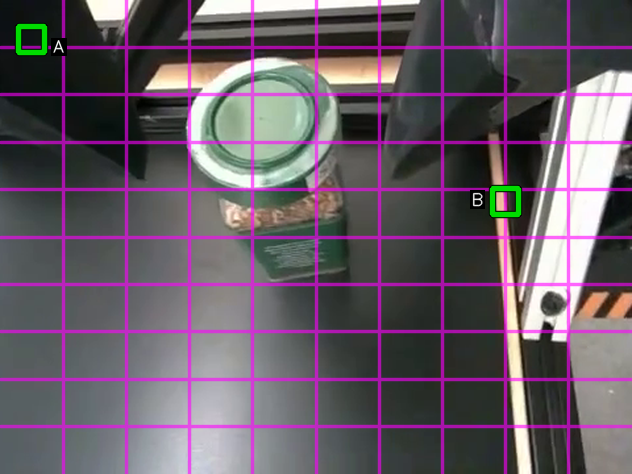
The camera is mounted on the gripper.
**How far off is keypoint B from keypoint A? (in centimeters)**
Roughly 20.8 cm in a straight line.

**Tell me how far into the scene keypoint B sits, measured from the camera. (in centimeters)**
Roughly 21.8 cm.

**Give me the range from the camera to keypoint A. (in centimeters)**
The depth is 6.7 cm.

